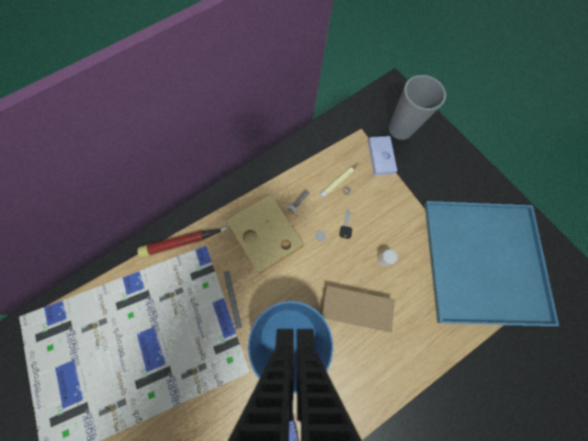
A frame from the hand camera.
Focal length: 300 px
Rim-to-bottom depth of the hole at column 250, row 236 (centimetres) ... 1.4 centimeters
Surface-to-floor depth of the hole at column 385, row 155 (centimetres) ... 0.9 centimeters
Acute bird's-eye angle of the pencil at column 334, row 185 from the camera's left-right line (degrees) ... 43°
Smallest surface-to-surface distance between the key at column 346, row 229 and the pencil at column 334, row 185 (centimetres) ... 4.5 centimeters
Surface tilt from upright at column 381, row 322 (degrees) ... 90°
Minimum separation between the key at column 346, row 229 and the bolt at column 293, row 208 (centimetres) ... 7.3 centimeters
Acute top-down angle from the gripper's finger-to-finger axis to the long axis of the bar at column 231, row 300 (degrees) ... 74°
